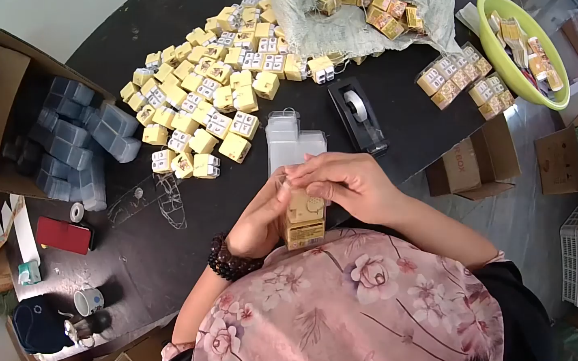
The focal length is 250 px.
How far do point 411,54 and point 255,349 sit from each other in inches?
24.23

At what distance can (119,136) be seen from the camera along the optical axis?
0.484m

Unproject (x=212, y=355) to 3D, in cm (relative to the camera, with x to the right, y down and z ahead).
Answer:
(-7.4, 17.4, 19.5)

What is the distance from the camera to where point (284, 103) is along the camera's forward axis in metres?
0.503

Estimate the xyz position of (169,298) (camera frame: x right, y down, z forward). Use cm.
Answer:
(-27.5, 27.1, 48.1)

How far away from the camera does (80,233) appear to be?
1.590 ft

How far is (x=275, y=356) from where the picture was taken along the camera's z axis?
7.03 inches

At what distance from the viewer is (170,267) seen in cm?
49.0

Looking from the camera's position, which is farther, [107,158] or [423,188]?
[423,188]

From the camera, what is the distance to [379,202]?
25.9cm

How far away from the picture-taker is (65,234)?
0.457 m

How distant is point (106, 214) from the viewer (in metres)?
0.529

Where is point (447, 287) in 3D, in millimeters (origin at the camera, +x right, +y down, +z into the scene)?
(151, 95, 183)

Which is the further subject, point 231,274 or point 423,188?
point 423,188

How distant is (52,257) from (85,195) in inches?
16.05

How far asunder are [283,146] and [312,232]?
0.592 ft

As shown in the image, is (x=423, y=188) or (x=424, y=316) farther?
(x=423, y=188)

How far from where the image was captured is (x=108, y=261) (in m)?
0.514

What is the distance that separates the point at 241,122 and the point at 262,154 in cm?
7.7

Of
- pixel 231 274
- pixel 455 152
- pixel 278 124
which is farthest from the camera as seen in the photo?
pixel 455 152

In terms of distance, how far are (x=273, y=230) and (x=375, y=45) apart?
41.6cm

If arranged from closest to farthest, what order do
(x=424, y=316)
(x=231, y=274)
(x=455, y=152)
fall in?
(x=424, y=316), (x=231, y=274), (x=455, y=152)

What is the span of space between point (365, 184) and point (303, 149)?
0.193 metres
